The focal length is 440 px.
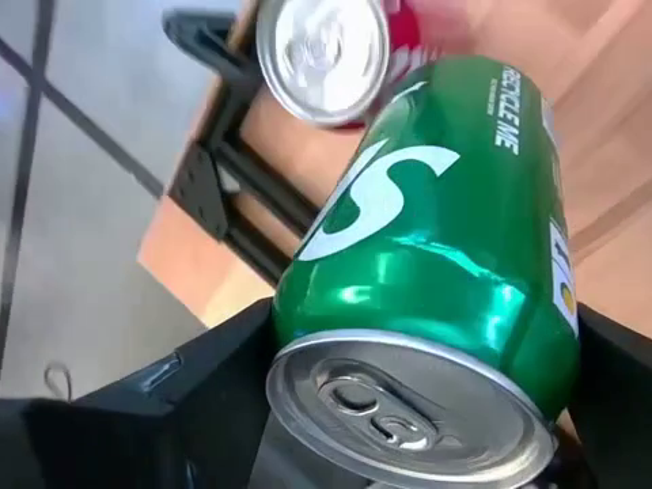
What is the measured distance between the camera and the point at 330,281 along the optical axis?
8.1 centimetres

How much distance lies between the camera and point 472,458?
3.57 inches

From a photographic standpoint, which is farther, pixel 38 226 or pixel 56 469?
pixel 38 226

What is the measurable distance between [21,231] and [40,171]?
1.528ft

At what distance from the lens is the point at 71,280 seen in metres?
2.32

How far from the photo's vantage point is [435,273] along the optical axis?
0.249ft

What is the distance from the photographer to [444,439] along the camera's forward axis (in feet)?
0.29

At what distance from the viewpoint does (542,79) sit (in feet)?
0.78

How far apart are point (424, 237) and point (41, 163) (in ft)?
7.82

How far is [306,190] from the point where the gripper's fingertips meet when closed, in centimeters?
24.4

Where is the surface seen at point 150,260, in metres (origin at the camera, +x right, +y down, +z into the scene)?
(-0.178, 0.016, 0.463)

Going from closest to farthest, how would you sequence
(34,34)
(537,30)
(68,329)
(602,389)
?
(602,389)
(537,30)
(34,34)
(68,329)

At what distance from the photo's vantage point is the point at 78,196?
2024 mm

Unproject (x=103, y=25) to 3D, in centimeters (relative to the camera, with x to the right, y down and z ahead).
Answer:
(-74.3, -73.9, 154.1)

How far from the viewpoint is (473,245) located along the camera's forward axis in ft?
0.26

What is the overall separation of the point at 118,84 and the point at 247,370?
5.910 ft

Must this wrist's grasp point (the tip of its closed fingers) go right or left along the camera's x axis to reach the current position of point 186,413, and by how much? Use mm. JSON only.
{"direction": "left", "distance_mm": 39}

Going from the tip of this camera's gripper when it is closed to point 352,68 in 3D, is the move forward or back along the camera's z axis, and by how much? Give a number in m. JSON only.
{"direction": "forward", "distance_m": 0.057}

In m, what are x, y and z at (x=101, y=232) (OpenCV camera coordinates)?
(-0.998, -0.051, 2.044)

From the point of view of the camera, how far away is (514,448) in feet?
0.27

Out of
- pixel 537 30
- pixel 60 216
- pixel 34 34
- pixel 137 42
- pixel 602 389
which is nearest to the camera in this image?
pixel 602 389

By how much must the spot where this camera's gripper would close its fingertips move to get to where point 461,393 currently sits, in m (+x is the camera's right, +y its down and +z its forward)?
(0.005, 0.007, -0.031)

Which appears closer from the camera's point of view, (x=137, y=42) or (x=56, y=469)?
(x=56, y=469)

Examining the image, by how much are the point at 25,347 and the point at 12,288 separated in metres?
0.43

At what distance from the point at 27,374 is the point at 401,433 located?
355.8cm

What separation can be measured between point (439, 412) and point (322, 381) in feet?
0.08

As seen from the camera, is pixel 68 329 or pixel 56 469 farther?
pixel 68 329
